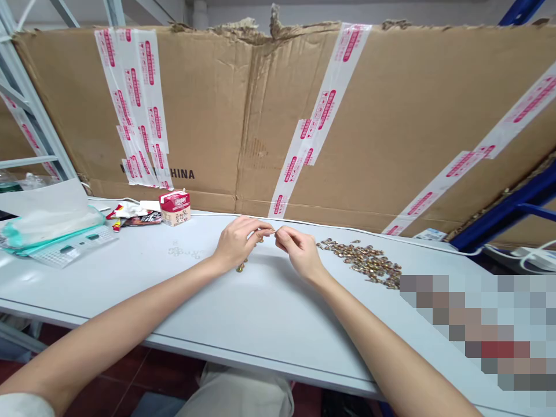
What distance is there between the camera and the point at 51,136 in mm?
337

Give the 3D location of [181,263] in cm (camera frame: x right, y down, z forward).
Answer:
(-18.6, 14.2, 31.9)

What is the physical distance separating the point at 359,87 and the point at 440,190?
356 millimetres

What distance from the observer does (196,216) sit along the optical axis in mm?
470

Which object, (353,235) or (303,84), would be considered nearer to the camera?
(303,84)

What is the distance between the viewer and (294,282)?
1.119 ft

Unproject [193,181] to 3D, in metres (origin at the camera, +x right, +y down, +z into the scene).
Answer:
(-0.236, -0.102, 0.465)

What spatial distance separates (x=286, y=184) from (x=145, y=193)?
0.423 m

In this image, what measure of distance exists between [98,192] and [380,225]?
874 mm

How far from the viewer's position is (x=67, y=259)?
239 mm

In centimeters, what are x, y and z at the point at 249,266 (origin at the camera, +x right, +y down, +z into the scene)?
(-5.7, 14.9, 34.9)

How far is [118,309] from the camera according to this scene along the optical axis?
17.7 centimetres

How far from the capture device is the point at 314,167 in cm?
46.1

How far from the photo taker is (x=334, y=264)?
1.372ft

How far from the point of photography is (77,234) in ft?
0.901

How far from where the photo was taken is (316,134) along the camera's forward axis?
417 mm

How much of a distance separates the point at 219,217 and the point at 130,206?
0.233 m

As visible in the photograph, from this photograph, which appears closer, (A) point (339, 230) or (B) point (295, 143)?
(B) point (295, 143)

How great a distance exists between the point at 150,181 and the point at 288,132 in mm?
407

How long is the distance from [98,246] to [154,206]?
7.55 inches

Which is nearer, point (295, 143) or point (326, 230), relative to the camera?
point (295, 143)
